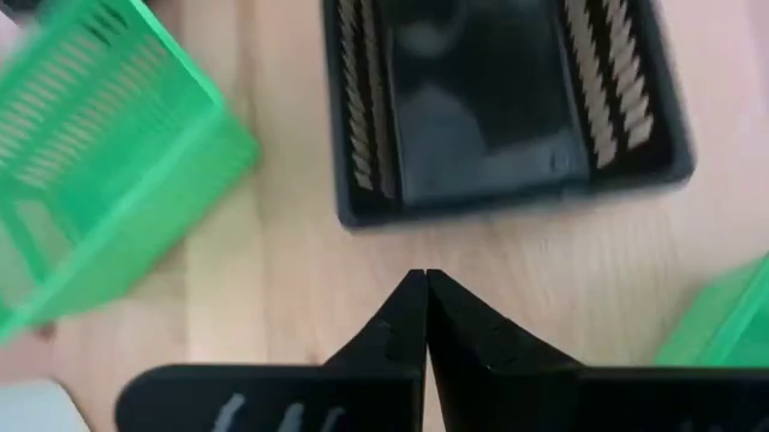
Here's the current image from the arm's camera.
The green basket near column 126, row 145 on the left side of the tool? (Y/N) Y
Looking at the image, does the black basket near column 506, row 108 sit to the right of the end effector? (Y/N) Y
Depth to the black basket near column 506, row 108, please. 169 mm
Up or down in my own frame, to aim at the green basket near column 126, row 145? up
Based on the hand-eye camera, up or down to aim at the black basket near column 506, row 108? up
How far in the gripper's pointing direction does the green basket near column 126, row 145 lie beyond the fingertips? 127 mm
